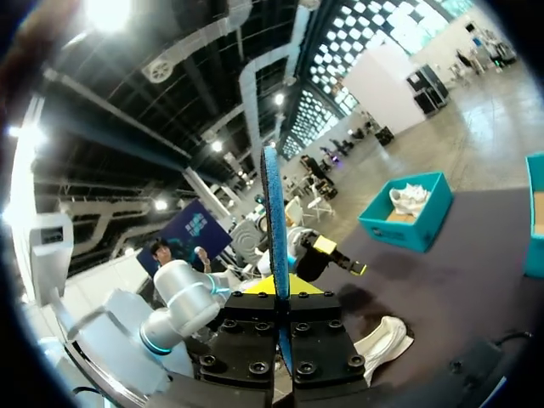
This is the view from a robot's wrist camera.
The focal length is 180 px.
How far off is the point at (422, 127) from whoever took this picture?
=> 3.39 m
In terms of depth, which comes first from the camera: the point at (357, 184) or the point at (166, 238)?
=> The point at (166, 238)
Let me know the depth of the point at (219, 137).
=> 6.35 m
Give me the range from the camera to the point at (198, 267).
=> 1.71 m
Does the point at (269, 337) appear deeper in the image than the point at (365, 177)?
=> No
